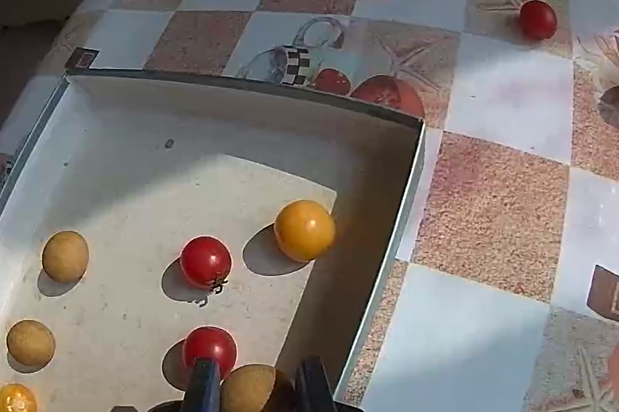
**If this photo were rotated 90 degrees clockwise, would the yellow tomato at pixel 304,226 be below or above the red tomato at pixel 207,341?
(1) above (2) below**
2

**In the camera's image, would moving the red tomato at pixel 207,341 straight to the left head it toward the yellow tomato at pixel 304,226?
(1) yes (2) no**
2

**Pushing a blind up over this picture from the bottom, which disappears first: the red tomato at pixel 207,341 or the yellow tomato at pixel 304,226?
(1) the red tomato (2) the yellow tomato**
1

